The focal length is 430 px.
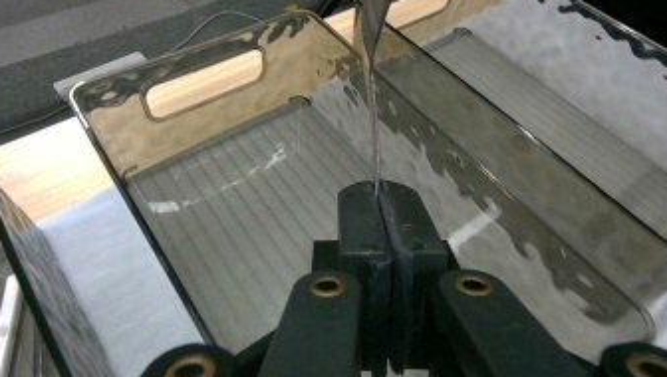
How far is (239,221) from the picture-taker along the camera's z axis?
273 millimetres

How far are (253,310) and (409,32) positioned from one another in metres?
0.269

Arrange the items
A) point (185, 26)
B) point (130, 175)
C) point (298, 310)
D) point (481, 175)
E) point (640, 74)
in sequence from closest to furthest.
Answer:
point (298, 310) < point (481, 175) < point (130, 175) < point (640, 74) < point (185, 26)

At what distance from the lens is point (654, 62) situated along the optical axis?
0.300 meters

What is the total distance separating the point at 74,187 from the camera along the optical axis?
285mm

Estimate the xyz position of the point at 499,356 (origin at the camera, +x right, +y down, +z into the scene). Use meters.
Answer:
(0.021, 0.022, 0.055)

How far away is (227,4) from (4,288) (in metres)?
1.543

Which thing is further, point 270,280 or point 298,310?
point 270,280

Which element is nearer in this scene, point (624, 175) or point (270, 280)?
point (270, 280)

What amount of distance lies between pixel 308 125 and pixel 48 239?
18.3 centimetres

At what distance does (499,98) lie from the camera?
36.4cm

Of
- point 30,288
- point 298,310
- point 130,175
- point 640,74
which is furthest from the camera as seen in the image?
point 640,74

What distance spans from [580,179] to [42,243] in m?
0.292

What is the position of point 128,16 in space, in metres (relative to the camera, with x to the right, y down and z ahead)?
(-0.714, -0.597, 1.497)

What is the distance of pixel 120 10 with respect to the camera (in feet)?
4.965

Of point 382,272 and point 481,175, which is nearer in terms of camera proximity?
point 382,272

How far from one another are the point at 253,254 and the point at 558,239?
166 millimetres

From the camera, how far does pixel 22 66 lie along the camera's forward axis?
4.293 ft

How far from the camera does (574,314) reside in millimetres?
208

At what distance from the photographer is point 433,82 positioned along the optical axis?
27.1 cm

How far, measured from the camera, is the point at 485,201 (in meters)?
0.225

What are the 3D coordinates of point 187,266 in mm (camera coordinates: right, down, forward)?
(-85, 46, 252)

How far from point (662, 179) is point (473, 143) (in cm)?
17.2
